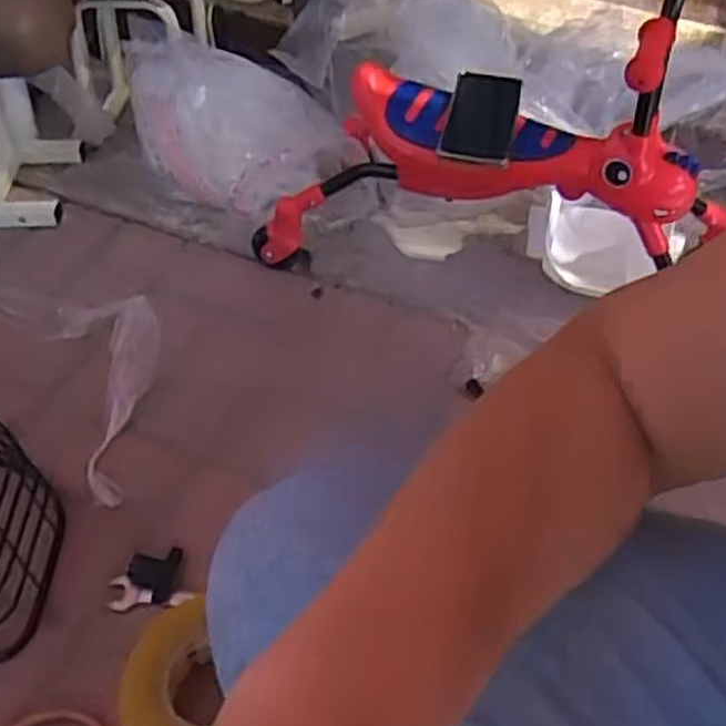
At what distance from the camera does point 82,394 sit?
1.02 meters

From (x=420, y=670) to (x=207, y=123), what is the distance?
0.88 metres

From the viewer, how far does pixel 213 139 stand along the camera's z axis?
1.05 meters

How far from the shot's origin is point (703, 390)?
1.054 feet

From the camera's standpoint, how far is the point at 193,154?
1084mm

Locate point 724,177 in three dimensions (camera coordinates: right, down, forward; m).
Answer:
(0.473, -0.244, 1.114)

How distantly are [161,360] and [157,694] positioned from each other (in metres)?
0.39

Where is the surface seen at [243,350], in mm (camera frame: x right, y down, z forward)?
(-142, -18, 1052)

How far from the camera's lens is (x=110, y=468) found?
35.75 inches

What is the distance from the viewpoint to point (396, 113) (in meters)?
0.96

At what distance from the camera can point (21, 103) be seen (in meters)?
1.24

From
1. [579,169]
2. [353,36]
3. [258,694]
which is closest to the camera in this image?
[258,694]

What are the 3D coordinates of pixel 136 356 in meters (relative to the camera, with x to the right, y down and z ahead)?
(-0.256, -0.011, 1.010)

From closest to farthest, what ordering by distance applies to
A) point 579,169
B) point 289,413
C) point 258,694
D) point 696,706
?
point 258,694
point 696,706
point 579,169
point 289,413

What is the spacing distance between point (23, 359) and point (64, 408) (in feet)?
0.26

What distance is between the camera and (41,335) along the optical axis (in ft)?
3.43

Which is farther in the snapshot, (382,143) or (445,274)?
(445,274)

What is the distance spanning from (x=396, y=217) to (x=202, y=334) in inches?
12.35

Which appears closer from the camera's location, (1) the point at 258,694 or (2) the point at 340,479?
(1) the point at 258,694

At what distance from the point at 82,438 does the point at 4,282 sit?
0.23m

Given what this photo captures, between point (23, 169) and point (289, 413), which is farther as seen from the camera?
point (23, 169)

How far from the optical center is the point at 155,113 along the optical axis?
1.10 meters

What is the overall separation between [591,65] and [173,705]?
36.27 inches
